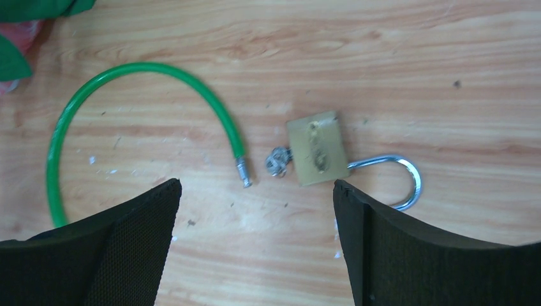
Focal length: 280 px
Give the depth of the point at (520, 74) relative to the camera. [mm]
About 236 mm
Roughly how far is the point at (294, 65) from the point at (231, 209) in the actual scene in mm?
About 172 mm
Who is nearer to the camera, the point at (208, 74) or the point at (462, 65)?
The point at (462, 65)
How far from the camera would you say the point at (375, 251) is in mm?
About 93 mm
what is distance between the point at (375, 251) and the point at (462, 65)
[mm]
About 239 mm
